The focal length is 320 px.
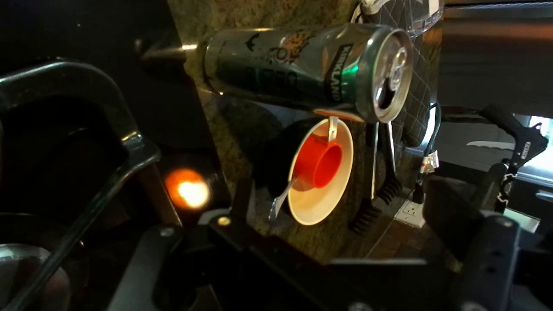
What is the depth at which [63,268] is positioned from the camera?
0.656ft

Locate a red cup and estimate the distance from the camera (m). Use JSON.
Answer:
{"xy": [322, 166], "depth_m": 0.336}

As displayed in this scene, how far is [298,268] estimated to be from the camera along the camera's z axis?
0.084 m

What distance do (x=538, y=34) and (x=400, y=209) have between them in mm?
1233

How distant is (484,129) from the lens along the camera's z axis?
7.312 feet

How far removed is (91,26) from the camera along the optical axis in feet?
0.659

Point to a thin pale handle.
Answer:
(281,201)

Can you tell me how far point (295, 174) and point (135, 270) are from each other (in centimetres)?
23.8

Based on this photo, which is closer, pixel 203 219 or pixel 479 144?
pixel 203 219

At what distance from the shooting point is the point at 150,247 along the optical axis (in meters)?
0.099

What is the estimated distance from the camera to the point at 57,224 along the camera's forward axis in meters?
0.210

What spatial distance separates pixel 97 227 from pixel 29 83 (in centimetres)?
11.5

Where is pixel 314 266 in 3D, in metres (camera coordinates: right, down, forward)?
(0.010, 0.030, 0.086)

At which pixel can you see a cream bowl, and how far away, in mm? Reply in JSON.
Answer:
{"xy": [318, 212], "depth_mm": 340}

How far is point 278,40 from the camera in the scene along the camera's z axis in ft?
0.714

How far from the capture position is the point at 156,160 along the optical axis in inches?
7.46

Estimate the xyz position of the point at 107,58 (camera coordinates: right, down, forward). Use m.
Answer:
(-0.114, -0.065, 0.211)

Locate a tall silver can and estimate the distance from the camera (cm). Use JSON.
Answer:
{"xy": [303, 68], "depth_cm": 19.5}

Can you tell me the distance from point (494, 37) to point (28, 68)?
1.822 metres

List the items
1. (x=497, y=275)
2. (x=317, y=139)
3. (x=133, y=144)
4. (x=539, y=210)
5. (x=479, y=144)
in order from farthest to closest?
(x=539, y=210) → (x=479, y=144) → (x=317, y=139) → (x=133, y=144) → (x=497, y=275)

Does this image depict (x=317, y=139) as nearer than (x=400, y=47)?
No
